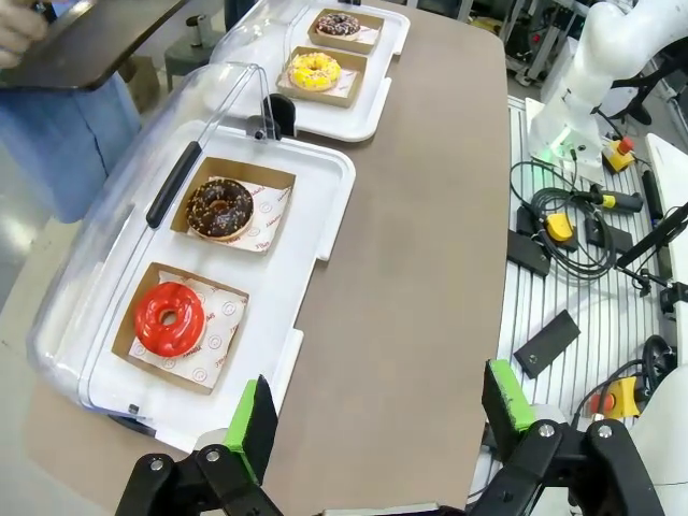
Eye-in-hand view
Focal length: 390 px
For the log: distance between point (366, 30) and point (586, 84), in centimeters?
50.7 centimeters.
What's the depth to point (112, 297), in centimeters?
28.3 centimeters.
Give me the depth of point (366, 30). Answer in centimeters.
76.3 centimeters.
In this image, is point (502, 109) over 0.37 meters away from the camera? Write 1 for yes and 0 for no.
1
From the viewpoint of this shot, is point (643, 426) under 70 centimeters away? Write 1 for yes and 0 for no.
1
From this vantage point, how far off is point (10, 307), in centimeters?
124.9 centimeters.
